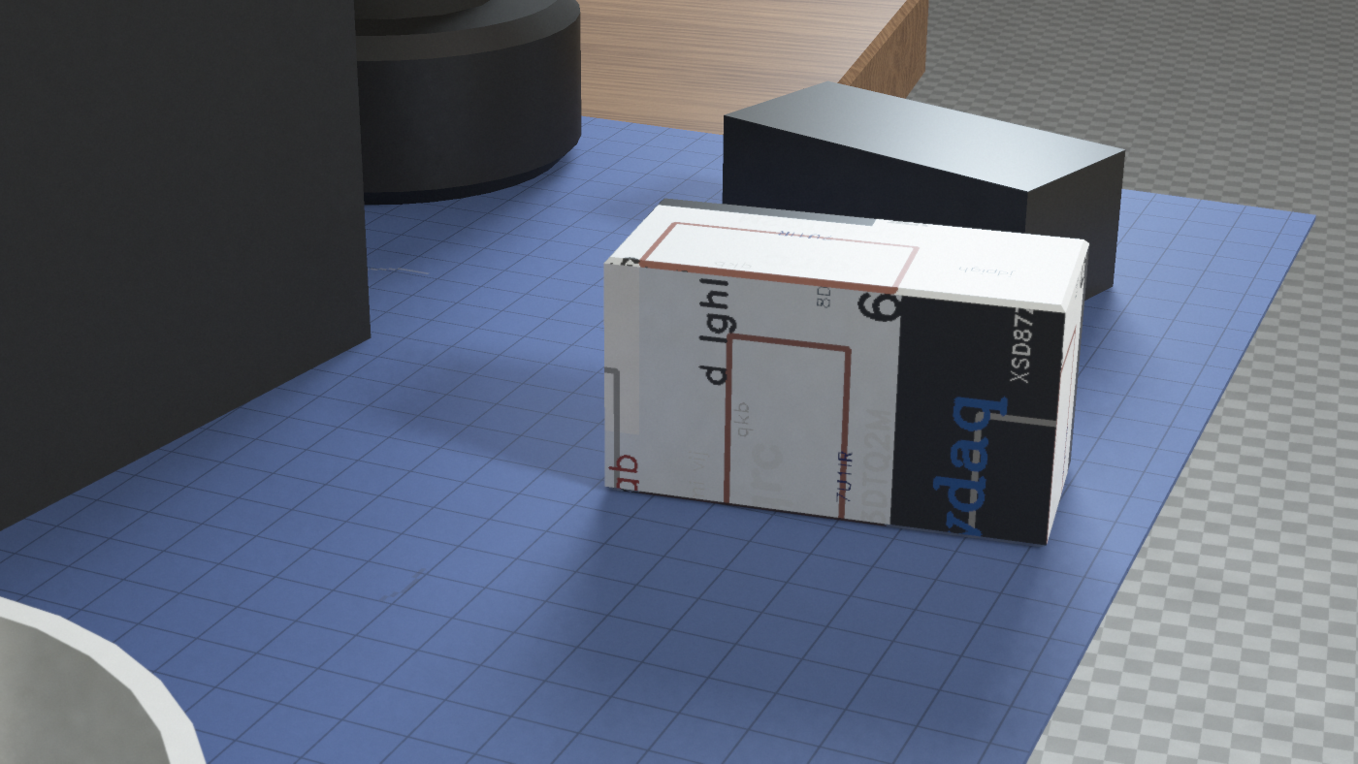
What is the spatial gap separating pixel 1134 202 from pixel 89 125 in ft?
0.741

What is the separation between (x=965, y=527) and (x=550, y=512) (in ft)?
0.197

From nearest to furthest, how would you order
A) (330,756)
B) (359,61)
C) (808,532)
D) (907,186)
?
(330,756) < (808,532) < (907,186) < (359,61)

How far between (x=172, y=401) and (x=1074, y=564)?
0.139 m

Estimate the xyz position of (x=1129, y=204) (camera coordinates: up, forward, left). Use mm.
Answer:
(36, 453, -92)

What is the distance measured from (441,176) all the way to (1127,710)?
133.1 centimetres

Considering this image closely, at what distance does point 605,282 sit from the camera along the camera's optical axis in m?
0.315

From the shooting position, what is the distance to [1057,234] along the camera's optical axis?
388 mm

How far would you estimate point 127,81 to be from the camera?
319 mm

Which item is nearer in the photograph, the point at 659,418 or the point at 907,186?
the point at 659,418

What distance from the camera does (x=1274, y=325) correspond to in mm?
2414

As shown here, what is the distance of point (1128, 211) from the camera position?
44.9cm

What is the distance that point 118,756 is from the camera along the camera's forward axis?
0.701ft

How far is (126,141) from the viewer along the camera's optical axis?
321 mm

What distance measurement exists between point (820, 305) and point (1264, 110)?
301.4 cm

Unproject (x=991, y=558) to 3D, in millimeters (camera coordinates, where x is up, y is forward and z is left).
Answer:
(-25, 310, -44)

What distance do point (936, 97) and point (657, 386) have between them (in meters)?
2.963

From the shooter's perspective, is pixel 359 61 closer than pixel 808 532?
No

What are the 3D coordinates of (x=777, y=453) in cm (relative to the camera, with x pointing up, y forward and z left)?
(-1.0, 31.8, -1.4)

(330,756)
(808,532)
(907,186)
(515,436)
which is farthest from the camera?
(907,186)

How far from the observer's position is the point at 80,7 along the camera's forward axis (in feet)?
1.009

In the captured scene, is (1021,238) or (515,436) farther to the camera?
(515,436)

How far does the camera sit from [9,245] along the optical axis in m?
0.305
